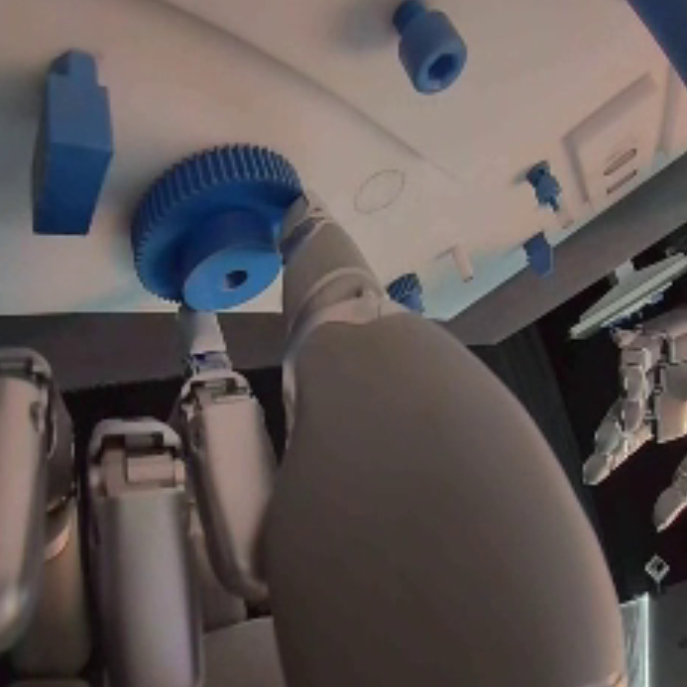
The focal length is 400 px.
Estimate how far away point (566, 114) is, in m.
0.144
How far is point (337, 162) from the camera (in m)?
0.131
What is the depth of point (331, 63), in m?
0.080
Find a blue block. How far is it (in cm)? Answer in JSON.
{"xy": [72, 147], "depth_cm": 5.9}
